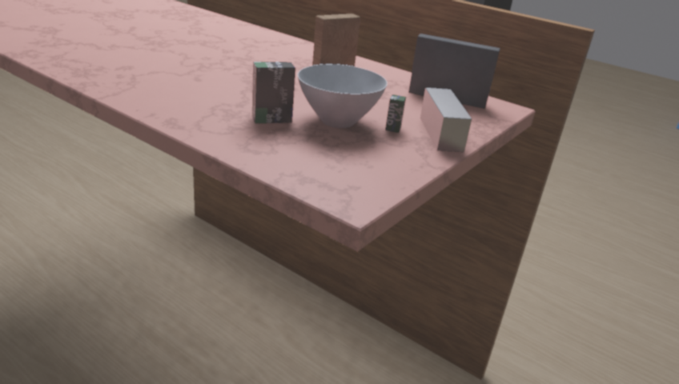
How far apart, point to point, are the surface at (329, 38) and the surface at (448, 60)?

About 8.2 inches

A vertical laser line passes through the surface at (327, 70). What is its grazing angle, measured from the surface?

About 17 deg

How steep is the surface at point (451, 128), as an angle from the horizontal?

About 90 deg

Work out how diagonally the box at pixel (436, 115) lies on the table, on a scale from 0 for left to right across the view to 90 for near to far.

About 86 deg

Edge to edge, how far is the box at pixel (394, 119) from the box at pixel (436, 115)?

About 1.5 inches

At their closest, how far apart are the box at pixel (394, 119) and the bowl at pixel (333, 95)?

About 0.5 inches

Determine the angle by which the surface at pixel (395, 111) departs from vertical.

About 0 deg

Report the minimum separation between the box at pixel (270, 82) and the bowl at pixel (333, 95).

About 0.2 inches

